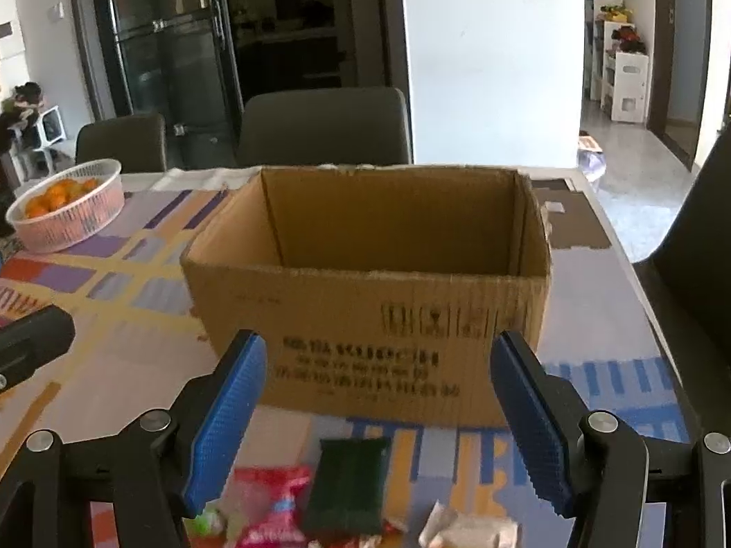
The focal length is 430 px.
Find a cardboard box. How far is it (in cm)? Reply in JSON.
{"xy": [377, 283], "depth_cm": 22.7}
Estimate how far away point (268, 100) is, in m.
0.880
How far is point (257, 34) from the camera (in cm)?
304.9
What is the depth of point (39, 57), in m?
1.604
